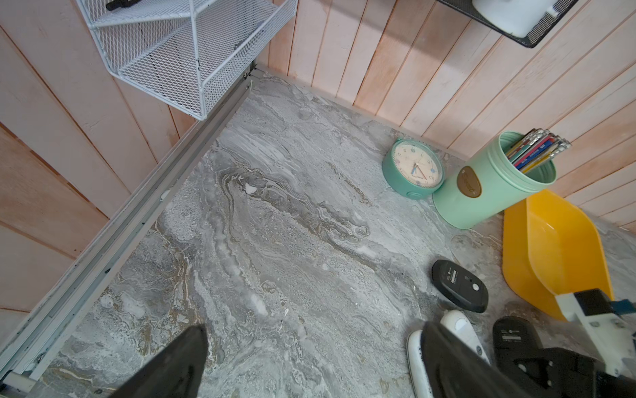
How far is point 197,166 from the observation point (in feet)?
1.272

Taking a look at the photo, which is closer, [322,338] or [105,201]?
[322,338]

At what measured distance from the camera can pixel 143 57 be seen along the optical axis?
292 mm

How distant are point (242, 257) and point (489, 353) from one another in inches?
16.36

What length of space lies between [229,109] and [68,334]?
399 millimetres

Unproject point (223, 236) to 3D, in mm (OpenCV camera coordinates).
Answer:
(-145, 54, 345)

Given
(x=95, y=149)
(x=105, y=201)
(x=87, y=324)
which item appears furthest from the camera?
(x=105, y=201)

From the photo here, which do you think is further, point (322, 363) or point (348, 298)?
point (348, 298)

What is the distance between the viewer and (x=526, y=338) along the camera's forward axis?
32.5cm

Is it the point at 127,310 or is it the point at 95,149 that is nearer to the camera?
the point at 127,310

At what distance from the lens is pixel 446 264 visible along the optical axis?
38.9 centimetres

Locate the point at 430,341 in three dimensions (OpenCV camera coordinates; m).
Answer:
(0.044, 0.053, 0.090)

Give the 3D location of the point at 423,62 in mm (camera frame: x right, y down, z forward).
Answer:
(219, -267, 485)

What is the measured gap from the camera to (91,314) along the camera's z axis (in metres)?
0.266

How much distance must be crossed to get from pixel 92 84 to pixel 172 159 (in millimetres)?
160

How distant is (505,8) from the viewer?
284 mm

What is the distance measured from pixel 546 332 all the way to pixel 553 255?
0.166m

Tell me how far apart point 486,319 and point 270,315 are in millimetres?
365

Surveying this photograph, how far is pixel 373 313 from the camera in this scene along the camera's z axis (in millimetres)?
346

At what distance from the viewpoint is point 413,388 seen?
31.2 centimetres

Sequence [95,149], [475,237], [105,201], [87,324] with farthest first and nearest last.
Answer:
[475,237] > [105,201] > [95,149] > [87,324]

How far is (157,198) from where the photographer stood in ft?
1.165

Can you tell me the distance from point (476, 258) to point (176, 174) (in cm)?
56.8
